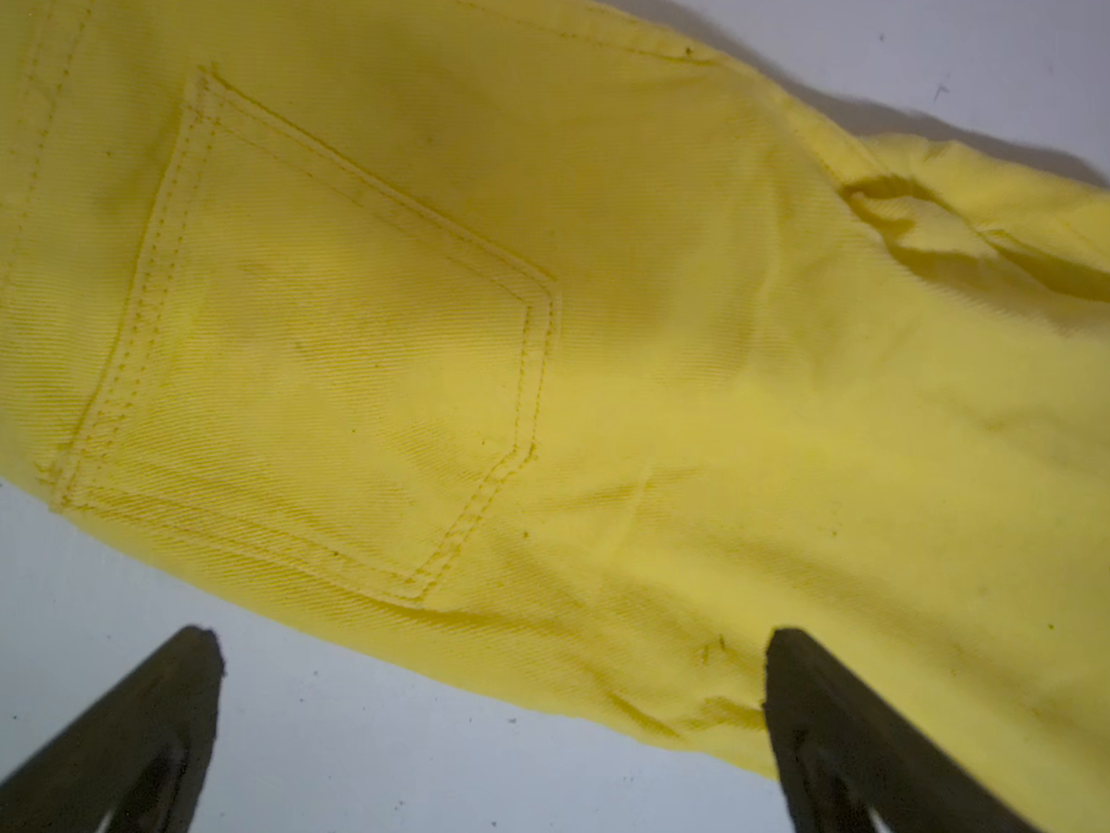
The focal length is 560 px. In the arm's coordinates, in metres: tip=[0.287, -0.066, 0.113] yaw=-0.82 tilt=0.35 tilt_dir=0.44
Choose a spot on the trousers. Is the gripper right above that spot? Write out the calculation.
Trousers: pixel (405, 289)
Going straight down, the gripper lands at: (456, 466)
Error right in the picture ≈ -0.015 m
Error up in the picture ≈ 0.055 m
Picture right, in the arm's axes = (cos(yaw), sin(yaw)) = (cos(-0.82), sin(-0.82)) = (0.682, -0.731)
Picture up, in the arm's axes = (-sin(yaw), cos(yaw)) = (0.731, 0.682)
Move = error right × picture right + error up × picture up = -0.015 × (0.682, -0.731) + 0.055 × (0.731, 0.682) = (0.030, 0.048) m
Goal = tip + move = (0.287, -0.066) + (0.030, 0.048) = (0.317, -0.018) m
Length of the move = √(0.030² + 0.048²) = 0.057 m
Lined up (within 0.02 m)? 0.057 ≥ 0.02, so no
